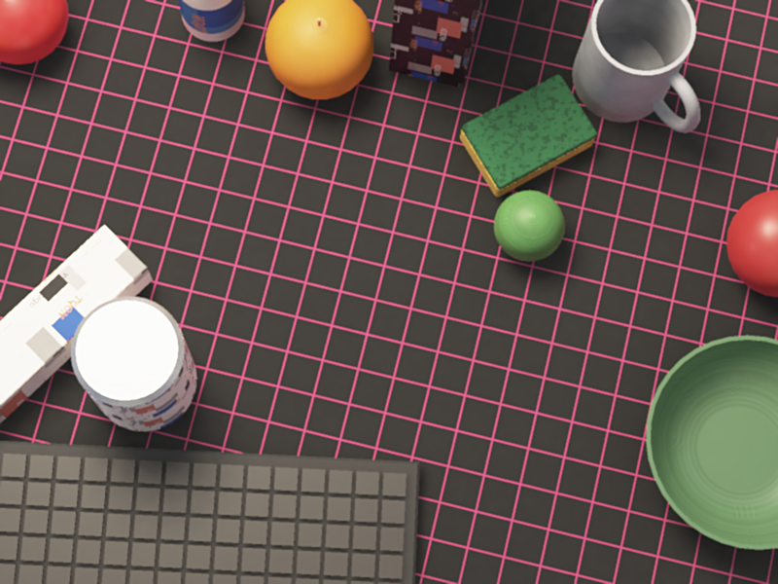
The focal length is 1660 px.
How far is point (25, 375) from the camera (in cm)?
115.1
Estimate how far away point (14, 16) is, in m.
1.184
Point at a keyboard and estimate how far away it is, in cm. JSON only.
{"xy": [203, 517], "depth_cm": 115.4}
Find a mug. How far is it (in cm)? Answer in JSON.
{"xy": [637, 48], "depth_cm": 125.9}
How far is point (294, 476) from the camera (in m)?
1.160
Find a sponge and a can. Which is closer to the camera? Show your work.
Sponge: pixel (527, 135), depth ≈ 121.7 cm
Can: pixel (134, 363), depth ≈ 108.1 cm
Depths: 108.1 < 121.7
Answer: can
